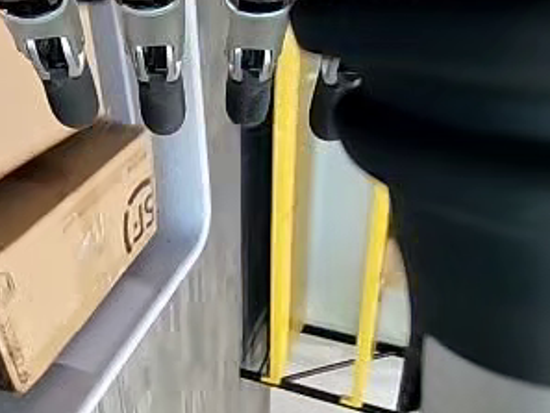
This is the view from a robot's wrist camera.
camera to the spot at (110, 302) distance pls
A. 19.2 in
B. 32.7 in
A

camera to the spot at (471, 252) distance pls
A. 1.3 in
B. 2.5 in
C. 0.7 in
B

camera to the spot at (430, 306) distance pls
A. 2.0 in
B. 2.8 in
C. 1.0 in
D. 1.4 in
B

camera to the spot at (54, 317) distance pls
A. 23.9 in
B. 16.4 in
B

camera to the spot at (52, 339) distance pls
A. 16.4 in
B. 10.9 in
A

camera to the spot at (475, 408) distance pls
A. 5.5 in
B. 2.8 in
B

